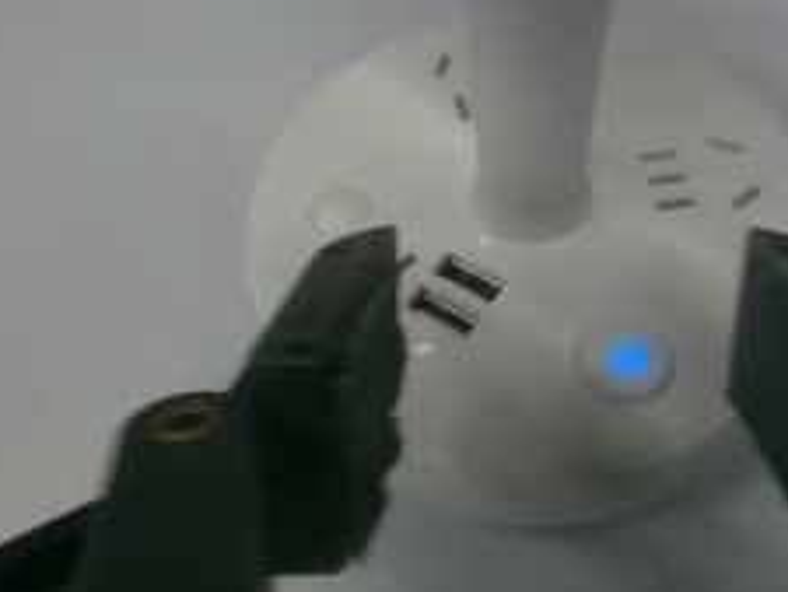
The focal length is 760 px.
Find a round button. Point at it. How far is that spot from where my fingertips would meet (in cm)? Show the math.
Where the fingertips would meet: pixel (552, 306), depth: about 11.2 cm
Round button: pixel (625, 359), depth: about 13.1 cm
Forward = object depth - fingertip depth = 13.1 - 11.2 = 1.9 cm
Right of the fingertips: about 1.4 cm
Down from the fingertips: about 1.0 cm
Total distance = sqrt(forward^2 + right^2 + down^2) = sqrt(1.9^2 + 1.4^2 + 1.0^2) = 2.6 cm
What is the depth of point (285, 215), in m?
0.15
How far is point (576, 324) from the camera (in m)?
0.14
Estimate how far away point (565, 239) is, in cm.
14.5
